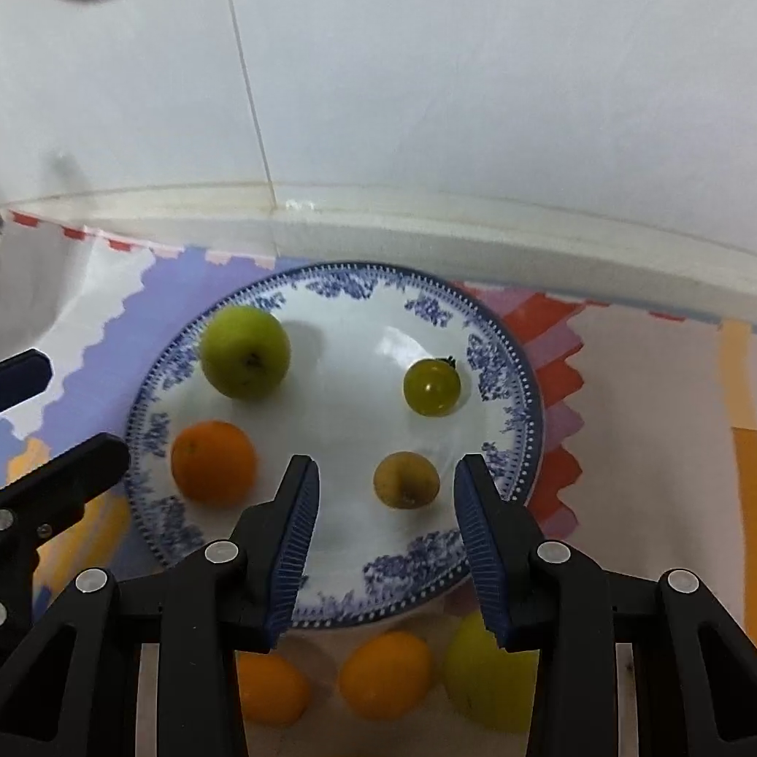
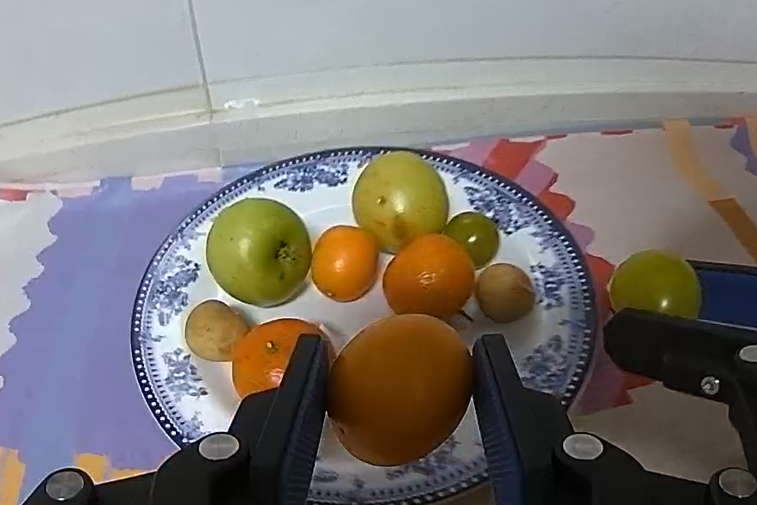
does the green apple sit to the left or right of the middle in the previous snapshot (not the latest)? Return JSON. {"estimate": "left"}
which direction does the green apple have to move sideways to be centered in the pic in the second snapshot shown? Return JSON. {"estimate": "right"}
